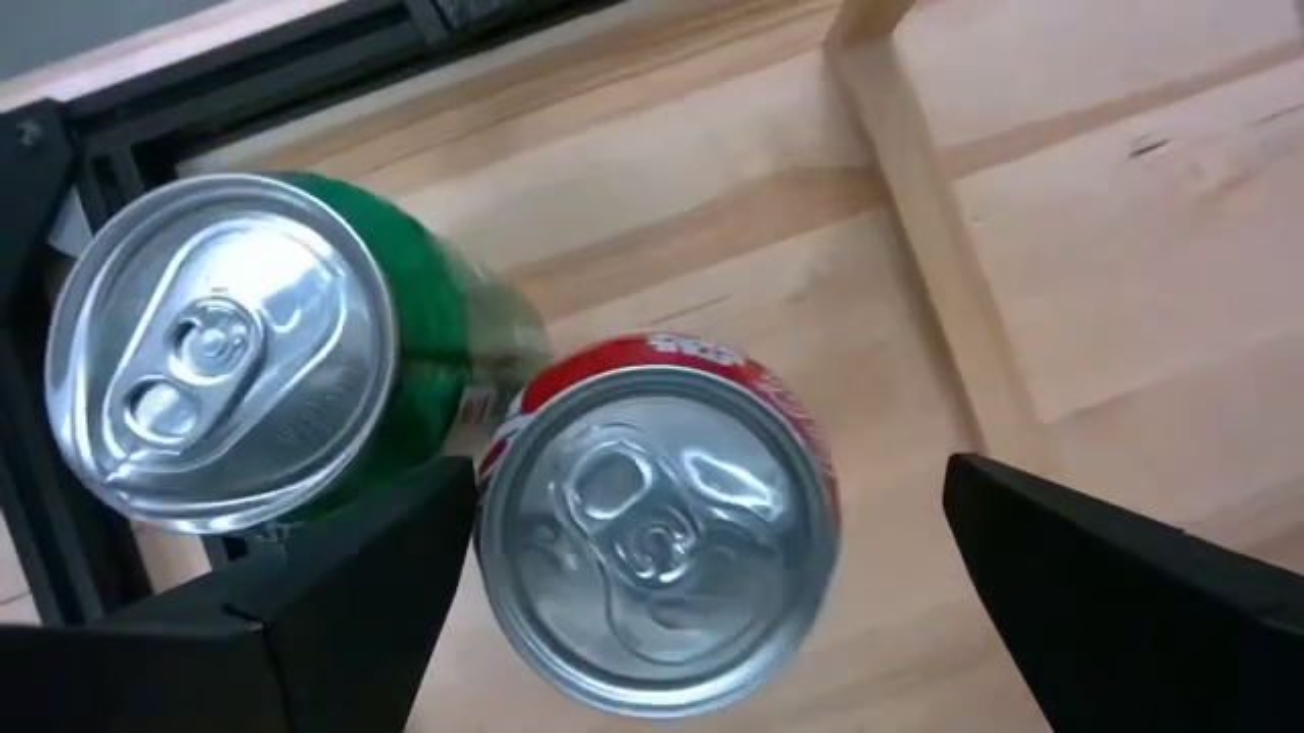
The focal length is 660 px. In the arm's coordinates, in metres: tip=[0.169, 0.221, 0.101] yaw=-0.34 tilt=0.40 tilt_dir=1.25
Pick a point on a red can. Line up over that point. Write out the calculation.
Red can: pixel (657, 534)
Spot straight below the gripper: (717, 486)
Error right in the image ≈ -0.010 m
Error up in the image ≈ -0.006 m
Image right, in the arm's axes = (cos(yaw), sin(yaw)) = (cos(-0.34), sin(-0.34)) = (0.943, -0.333)
Image up, in the arm's axes = (-sin(yaw), cos(yaw)) = (0.333, 0.943)
Move = error right × image right + error up × image up = -0.010 × (0.943, -0.333) + (-0.006) × (0.333, 0.943) = (-0.011, -0.002) m
Goal = tip + move = (0.169, 0.221) + (-0.011, -0.002) = (0.158, 0.219) m
Length of the move = √((-0.011)² + (-0.002)²) = 0.011 m
Lined up to begin with (within 0.02 m)? 0.011 < 0.02, so yes
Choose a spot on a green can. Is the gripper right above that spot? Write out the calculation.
Green can: pixel (221, 351)
Spot straight below the gripper: (717, 486)
Error right in the image ≈ -0.076 m
Error up in the image ≈ 0.022 m
Image right, in the arm's axes = (cos(yaw), sin(yaw)) = (cos(-0.34), sin(-0.34)) = (0.943, -0.333)
Image up, in the arm's axes = (-sin(yaw), cos(yaw)) = (0.333, 0.943)
Move = error right × image right + error up × image up = -0.076 × (0.943, -0.333) + 0.022 × (0.333, 0.943) = (-0.064, 0.046) m
Goal = tip + move = (0.169, 0.221) + (-0.064, 0.046) = (0.105, 0.267) m
Length of the move = √((-0.064)² + 0.046²) = 0.079 m
Lined up (within 0.02 m)? 0.079 ≥ 0.02, so no
